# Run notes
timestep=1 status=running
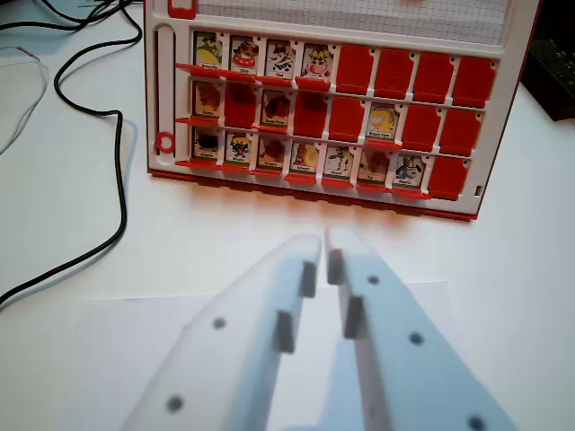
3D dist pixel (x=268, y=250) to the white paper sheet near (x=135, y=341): 12.0 centimeters
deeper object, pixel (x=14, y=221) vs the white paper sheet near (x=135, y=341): pixel (x=14, y=221)
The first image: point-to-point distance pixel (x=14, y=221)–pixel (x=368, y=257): 32.8 centimeters
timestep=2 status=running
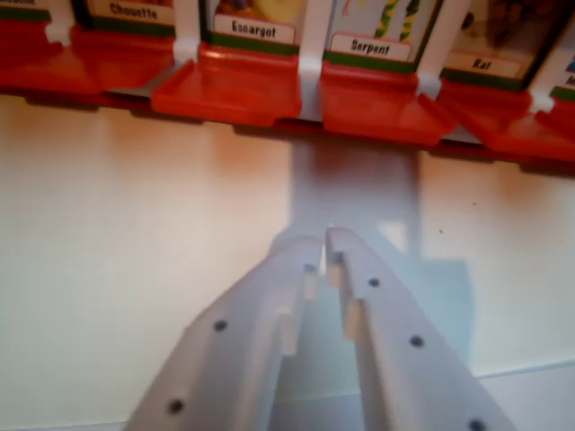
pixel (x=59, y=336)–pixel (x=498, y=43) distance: 14.7 centimeters
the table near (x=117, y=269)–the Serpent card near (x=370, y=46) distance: 9.6 centimeters
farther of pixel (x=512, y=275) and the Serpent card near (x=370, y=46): pixel (x=512, y=275)
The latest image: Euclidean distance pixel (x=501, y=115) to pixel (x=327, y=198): 5.0 centimeters
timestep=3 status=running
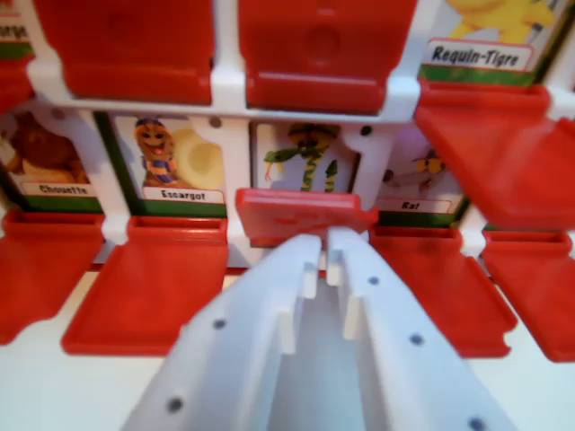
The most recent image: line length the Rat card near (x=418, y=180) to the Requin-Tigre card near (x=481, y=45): 3.2 centimeters
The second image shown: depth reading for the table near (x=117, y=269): 9.4 centimeters
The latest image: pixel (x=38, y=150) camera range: 7.4 centimeters
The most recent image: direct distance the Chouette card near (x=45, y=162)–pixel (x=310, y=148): 6.4 centimeters
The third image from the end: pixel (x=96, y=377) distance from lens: 21.6 centimeters
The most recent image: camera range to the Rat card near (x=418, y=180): 8.0 centimeters
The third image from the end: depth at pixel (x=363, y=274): 8.2 centimeters
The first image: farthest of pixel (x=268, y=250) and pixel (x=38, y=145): pixel (x=38, y=145)
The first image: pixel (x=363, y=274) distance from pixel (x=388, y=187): 21.1 centimeters
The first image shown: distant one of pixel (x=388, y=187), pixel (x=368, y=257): pixel (x=388, y=187)
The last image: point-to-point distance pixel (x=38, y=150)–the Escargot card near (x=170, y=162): 3.1 centimeters
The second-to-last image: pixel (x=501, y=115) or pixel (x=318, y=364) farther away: pixel (x=318, y=364)
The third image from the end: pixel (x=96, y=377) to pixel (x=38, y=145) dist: 24.7 centimeters
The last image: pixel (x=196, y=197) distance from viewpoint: 8.4 centimeters
